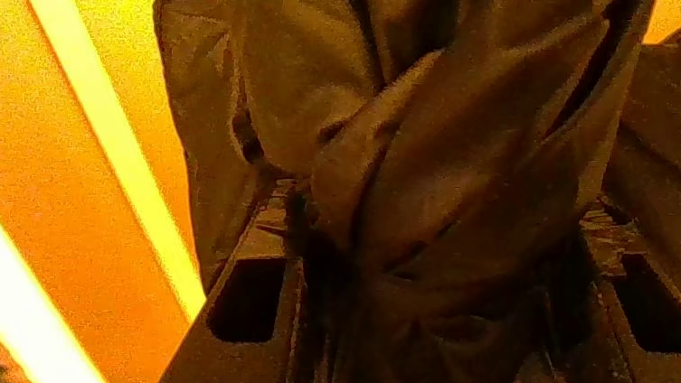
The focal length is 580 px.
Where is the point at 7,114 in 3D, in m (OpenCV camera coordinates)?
(-0.093, -0.022, 0.169)

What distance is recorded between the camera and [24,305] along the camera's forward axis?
0.163m

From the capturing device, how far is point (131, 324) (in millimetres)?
205

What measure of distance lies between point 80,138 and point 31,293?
6.5cm

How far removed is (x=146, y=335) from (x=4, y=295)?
0.206 feet

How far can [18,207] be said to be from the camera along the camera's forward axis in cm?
16.3

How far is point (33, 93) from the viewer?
18.5 cm

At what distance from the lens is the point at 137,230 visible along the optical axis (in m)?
0.230

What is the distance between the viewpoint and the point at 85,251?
18.9 centimetres

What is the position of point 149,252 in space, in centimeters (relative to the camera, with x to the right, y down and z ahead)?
(-7.5, 2.4, 23.6)

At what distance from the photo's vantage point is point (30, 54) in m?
0.189

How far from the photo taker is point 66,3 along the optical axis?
0.203m

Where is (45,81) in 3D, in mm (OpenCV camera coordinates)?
(-95, -36, 194)

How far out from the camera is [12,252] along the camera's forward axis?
15.6 cm
